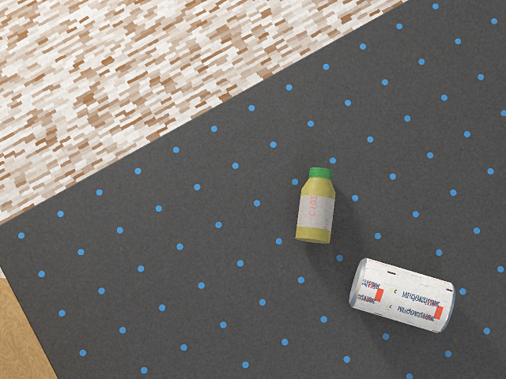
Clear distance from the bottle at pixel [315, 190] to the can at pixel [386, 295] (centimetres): 4.6 centimeters
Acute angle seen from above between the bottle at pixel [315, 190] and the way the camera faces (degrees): 11 deg
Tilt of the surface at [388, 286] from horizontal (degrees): 7 deg
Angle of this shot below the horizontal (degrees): 81 deg
